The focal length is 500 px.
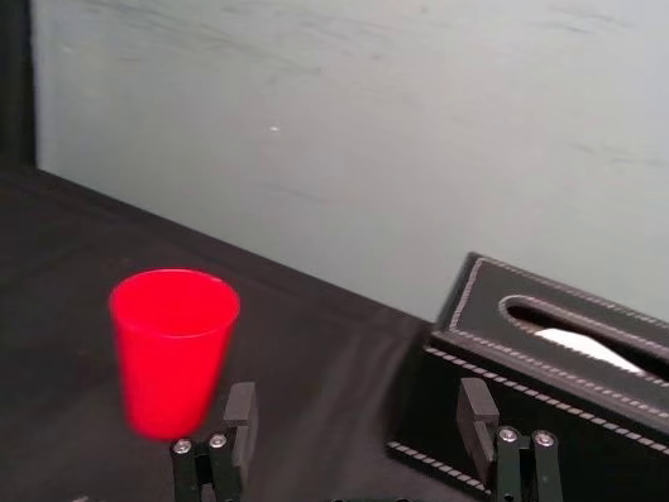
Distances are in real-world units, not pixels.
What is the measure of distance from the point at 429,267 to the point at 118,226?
0.45 m

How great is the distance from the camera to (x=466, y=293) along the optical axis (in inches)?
12.15

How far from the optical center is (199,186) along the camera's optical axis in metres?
0.84

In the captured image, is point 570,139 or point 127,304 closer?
point 127,304

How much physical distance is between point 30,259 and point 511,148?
1.837 feet

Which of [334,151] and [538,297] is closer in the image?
[538,297]

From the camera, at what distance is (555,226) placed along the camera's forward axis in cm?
66.9

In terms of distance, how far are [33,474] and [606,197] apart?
2.158 feet

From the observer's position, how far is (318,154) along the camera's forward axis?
74.6 cm

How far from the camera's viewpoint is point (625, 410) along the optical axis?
9.47 inches

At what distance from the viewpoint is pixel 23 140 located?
0.86 metres

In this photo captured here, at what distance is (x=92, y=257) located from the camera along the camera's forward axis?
0.43 m

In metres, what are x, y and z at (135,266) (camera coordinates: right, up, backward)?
(-0.173, -0.013, -0.429)

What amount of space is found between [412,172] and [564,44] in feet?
0.79

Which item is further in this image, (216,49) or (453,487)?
(216,49)

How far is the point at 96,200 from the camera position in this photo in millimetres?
520

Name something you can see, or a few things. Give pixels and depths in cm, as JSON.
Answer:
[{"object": "black box", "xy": [574, 401], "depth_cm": 24.5}, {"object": "red cup", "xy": [173, 350], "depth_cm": 24.0}]

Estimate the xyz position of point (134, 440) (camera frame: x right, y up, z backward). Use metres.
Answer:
(-0.112, -0.106, -0.277)
